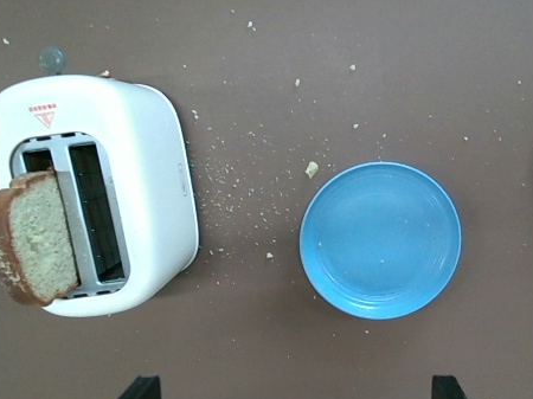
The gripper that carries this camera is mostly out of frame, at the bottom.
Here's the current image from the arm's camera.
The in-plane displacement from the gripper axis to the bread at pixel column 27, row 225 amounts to 9.1 inches to the left and 1.3 inches up.
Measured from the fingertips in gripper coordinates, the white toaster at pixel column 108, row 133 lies 7.1 inches to the left, 4.3 inches up and 9.6 inches forward.
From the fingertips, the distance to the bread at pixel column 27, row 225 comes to 12.2 inches.
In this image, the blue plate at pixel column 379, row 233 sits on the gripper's right.
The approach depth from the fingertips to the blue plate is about 16.4 inches.
